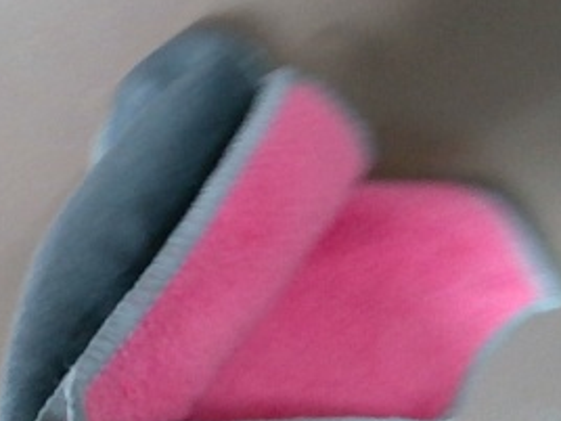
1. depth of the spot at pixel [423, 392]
About 29.0 centimeters.
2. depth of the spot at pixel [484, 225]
About 27.8 centimeters.
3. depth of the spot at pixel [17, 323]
About 21.8 centimeters.
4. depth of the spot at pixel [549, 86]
About 26.1 centimeters.
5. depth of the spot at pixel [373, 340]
About 27.7 centimeters.
